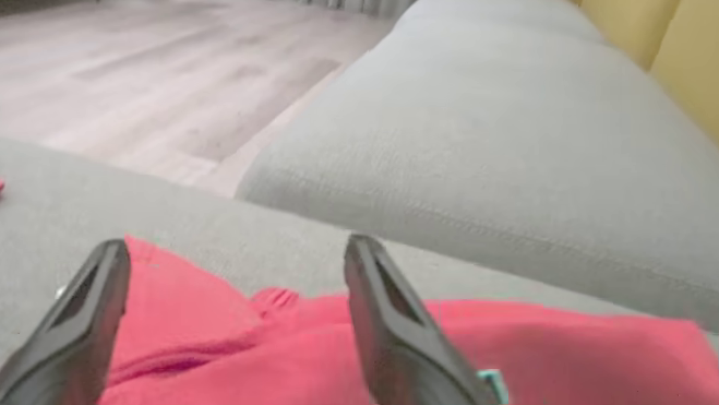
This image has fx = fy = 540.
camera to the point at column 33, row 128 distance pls 124 centimeters
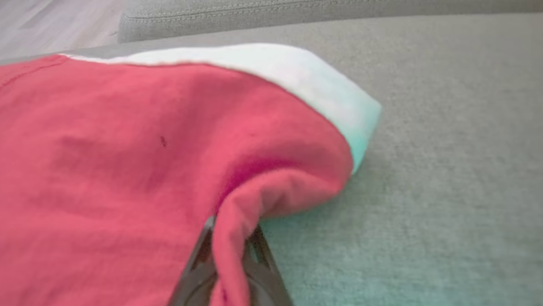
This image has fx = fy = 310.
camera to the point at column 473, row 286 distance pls 9 centimeters
